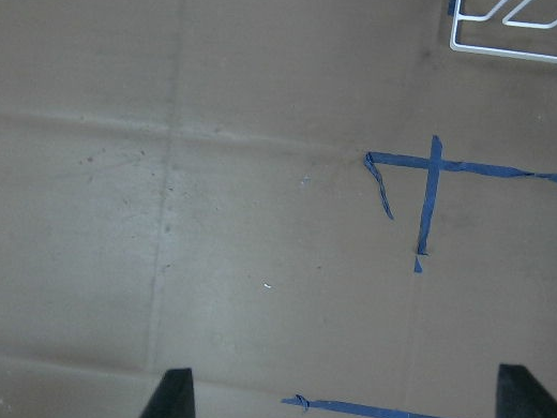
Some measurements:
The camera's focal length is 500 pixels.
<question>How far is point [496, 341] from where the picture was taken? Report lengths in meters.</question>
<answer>about 0.456 m</answer>
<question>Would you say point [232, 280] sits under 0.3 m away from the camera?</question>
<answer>no</answer>
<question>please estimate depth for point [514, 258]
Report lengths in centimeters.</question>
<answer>about 45.0 cm</answer>
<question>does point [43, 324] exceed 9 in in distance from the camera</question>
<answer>yes</answer>
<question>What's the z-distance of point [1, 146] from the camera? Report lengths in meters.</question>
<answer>about 0.508 m</answer>
